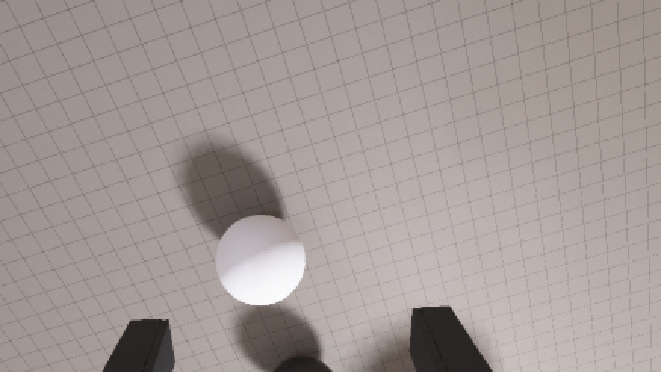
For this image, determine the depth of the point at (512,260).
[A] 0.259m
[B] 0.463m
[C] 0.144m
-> A
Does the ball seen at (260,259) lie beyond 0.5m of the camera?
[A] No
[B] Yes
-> A
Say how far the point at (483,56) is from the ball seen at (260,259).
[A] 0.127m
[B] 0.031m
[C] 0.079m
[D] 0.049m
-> A
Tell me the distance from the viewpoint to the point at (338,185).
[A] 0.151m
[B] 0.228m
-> B
